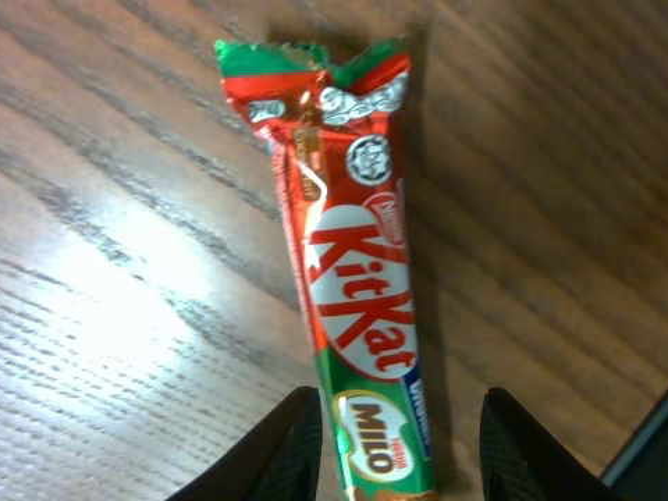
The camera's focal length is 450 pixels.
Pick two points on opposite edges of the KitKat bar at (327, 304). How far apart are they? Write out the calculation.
Real span ≈ 9.0 cm
Edges: (312, 45), (337, 457)
Span in pixels = sqrt((337 - 312)^2 + (457 - 45)^2) = 413 px
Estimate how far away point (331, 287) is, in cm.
9.3
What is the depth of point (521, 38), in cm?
10.8
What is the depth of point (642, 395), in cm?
13.9
